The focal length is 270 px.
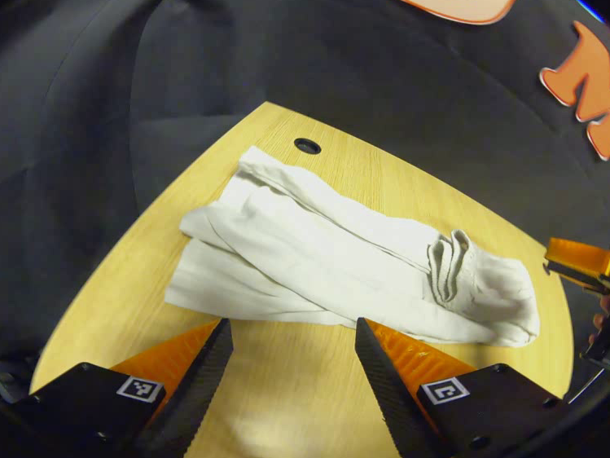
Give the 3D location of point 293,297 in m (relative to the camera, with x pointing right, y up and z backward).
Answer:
(-0.011, -0.082, -0.264)

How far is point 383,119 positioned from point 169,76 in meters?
0.45

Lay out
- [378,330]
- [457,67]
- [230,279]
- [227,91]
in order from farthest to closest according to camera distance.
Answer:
[227,91] > [457,67] > [230,279] > [378,330]

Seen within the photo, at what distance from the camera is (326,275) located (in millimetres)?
295

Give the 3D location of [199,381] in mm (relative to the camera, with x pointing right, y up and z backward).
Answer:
(-43, -73, -85)

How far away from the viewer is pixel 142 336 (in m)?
0.19

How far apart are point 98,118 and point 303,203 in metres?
0.42

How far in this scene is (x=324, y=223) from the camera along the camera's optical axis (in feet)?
1.11

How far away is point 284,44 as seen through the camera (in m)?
0.39

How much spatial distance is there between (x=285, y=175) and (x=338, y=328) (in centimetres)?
21.6

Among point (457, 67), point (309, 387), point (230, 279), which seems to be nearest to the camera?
point (309, 387)

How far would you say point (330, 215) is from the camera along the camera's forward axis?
13.34 inches

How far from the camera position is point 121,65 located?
288mm

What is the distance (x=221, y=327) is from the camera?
0.439 ft

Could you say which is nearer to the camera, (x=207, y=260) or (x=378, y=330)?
(x=378, y=330)

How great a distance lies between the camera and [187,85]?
0.41 m

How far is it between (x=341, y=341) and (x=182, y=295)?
167mm

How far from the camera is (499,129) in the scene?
1.356 feet

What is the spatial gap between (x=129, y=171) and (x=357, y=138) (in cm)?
52.2

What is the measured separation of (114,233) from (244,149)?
1.361 ft

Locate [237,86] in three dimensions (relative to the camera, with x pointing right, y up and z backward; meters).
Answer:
(-0.138, 0.333, -0.452)

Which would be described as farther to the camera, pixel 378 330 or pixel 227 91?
pixel 227 91

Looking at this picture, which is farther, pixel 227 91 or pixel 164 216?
pixel 227 91
